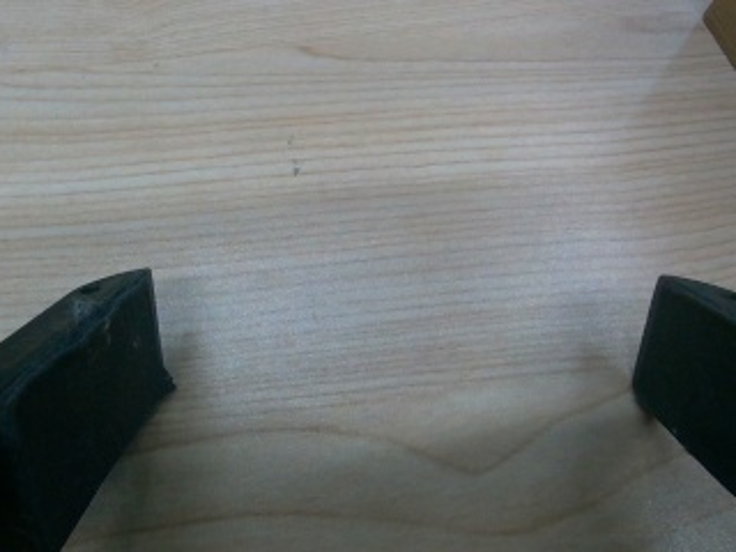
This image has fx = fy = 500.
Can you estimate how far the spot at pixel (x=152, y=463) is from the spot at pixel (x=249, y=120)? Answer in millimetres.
about 83 mm
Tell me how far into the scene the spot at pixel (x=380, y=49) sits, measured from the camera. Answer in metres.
about 0.137 m
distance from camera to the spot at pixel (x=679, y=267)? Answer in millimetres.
about 117 mm
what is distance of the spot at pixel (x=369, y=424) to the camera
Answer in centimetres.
about 9.9 cm
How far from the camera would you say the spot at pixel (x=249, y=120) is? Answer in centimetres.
about 12.6 cm
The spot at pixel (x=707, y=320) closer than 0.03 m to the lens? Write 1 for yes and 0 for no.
0
